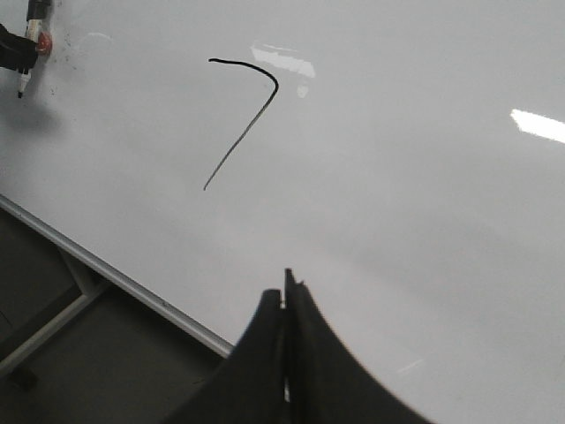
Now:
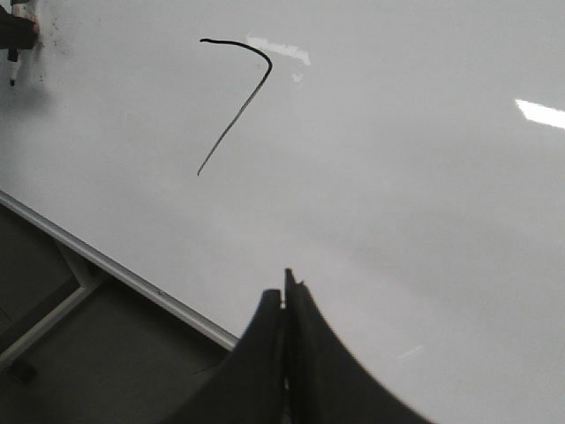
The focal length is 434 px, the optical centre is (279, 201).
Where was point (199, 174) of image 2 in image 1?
[205, 189]
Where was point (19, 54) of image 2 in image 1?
[30, 68]
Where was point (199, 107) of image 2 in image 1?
[207, 123]
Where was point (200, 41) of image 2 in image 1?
[209, 60]
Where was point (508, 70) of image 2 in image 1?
[505, 94]
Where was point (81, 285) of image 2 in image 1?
[83, 293]
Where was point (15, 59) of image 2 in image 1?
[25, 72]
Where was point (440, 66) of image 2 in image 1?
[440, 89]
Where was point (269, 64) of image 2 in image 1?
[276, 85]
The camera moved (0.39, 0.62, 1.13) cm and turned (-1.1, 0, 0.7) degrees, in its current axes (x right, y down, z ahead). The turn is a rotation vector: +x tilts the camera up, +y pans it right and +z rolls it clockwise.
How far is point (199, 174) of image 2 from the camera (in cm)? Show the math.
In image 1: (205, 189)
Lens distortion: small
Corrected for the turn = (205, 189) rotated by (1.1, 0, -0.7) degrees = (205, 182)
Shift in y = 182 - 174 = 8 px, too small to triangulate
Estimated depth ≈ 45.3 cm
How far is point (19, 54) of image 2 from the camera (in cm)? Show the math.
In image 1: (30, 68)
Lens distortion: small
Corrected for the turn = (30, 68) rotated by (1.1, 0, -0.7) degrees = (27, 62)
Shift in x = 27 - 19 = 8 px, too small to triangulate
Estimated depth ≈ 56.4 cm
